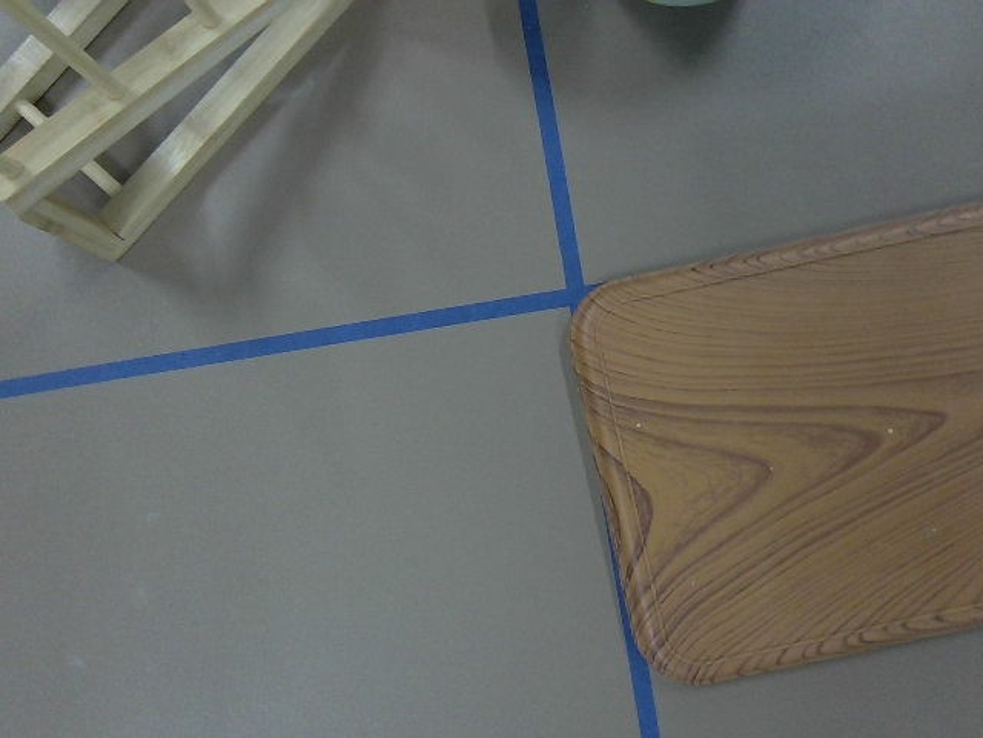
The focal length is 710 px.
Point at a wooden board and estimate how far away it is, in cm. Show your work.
Position in the image: (784, 400)
Endpoints: (771, 251), (856, 651)
Apparent span = sqrt((856 - 771)^2 + (651 - 251)^2) = 409 px
True span: about 21.0 cm
Distance = focal length * true span / apparent span = 710 * 21.0 / 409 = 36.5 cm
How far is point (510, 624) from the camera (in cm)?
38.1
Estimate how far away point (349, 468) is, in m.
0.391
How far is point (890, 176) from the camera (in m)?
0.389
